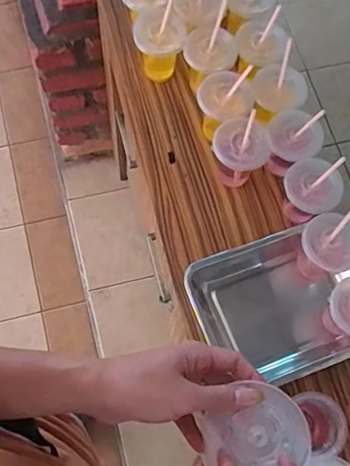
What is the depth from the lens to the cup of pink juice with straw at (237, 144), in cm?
77.7
